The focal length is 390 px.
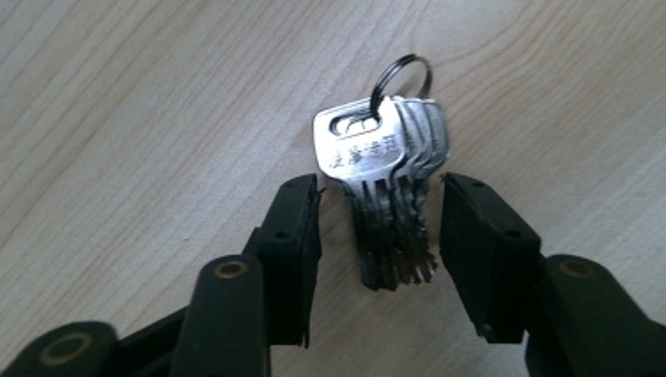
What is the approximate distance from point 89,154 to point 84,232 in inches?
0.97

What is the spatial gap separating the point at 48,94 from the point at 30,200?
1.34 inches

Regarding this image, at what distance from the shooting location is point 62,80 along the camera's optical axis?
11.9 centimetres

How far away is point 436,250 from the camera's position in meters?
0.112

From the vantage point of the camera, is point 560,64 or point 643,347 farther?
point 560,64

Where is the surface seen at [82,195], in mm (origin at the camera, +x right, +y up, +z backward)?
(-78, -2, -121)

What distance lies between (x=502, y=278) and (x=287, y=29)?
0.087 m

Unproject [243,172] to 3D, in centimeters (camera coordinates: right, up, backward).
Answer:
(-2.7, 0.5, -11.5)

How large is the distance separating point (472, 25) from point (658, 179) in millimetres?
67

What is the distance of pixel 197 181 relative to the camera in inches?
4.61

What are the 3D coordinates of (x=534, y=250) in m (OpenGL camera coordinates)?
(0.036, -0.011, -0.068)

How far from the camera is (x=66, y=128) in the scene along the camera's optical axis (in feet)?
0.393

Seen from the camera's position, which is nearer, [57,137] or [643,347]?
[643,347]

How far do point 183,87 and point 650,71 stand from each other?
0.434 ft

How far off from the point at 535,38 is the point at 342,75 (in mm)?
55

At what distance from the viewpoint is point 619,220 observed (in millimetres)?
106

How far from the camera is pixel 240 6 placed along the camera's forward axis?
11.1 centimetres

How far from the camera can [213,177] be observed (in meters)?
0.116

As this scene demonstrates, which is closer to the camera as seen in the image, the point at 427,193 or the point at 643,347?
the point at 643,347

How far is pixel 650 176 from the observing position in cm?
10.4

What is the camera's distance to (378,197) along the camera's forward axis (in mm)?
107
